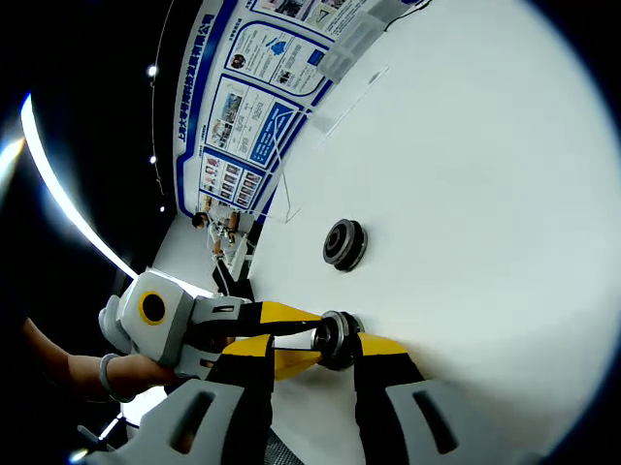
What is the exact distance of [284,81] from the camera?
1.643m

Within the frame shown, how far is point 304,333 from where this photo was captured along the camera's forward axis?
0.653 ft

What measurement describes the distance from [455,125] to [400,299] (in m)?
0.135

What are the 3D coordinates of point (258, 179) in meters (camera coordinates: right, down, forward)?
(-0.847, -0.920, 2.963)

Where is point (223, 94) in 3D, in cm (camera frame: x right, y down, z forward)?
(-104.7, -168.7, 176.5)

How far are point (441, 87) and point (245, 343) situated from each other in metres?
0.264

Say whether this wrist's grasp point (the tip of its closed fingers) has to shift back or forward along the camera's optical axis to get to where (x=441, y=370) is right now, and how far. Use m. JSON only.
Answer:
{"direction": "back", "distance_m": 0.058}

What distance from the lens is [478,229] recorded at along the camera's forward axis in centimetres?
8.0

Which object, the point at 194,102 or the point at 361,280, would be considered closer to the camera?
the point at 361,280

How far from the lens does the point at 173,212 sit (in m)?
3.908

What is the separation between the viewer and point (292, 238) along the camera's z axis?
14.69 inches

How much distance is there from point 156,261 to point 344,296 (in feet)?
15.576

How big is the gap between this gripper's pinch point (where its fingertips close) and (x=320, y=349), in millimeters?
14

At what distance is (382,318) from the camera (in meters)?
0.118

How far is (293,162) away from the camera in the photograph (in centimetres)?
81.4

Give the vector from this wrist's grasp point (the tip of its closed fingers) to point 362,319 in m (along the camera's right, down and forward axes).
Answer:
(0.030, -0.006, 0.009)

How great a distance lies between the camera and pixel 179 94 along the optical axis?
5.578 ft

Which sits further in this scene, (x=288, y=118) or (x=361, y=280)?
(x=288, y=118)

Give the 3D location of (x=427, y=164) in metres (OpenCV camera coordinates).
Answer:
(0.085, -0.057, 0.131)

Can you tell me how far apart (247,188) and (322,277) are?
3244 mm

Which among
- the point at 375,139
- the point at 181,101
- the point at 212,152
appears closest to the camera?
the point at 375,139

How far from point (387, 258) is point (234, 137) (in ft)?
9.159

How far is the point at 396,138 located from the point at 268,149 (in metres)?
2.622

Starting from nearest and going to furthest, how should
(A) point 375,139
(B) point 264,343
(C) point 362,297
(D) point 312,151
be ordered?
1. (B) point 264,343
2. (C) point 362,297
3. (A) point 375,139
4. (D) point 312,151

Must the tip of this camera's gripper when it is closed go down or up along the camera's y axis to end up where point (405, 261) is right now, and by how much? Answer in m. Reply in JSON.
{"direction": "up", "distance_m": 0.048}

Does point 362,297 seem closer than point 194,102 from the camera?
Yes

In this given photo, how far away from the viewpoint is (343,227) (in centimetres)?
17.2
